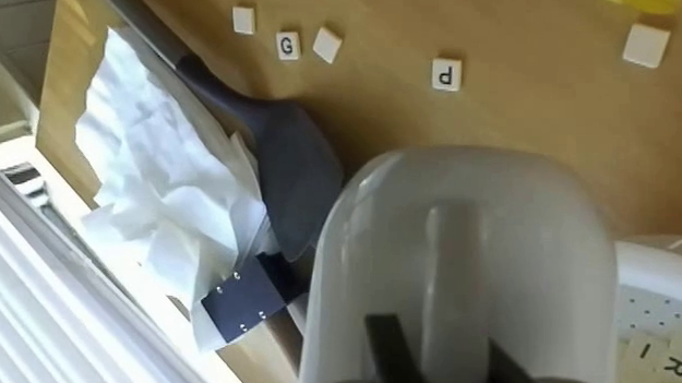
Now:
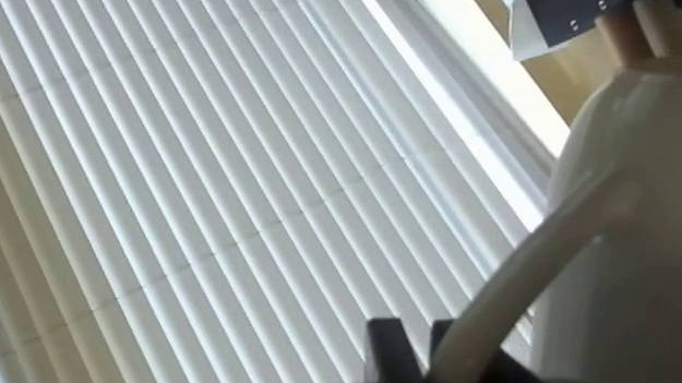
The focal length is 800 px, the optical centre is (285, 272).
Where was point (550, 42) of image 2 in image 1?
[227, 338]
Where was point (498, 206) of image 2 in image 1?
out of view
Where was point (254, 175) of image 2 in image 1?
out of view
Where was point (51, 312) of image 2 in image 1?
out of view
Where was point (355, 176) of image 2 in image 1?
out of view
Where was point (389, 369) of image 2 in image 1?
on the gripper
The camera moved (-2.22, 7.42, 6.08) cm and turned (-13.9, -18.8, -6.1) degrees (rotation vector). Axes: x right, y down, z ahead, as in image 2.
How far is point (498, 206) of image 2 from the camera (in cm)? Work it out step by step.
In image 1: out of view, so can't triangulate
Depth by eye ≈ 71.4 cm
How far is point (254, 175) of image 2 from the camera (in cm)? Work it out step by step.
In image 1: out of view, so can't triangulate
Depth by eye ≈ 70.0 cm
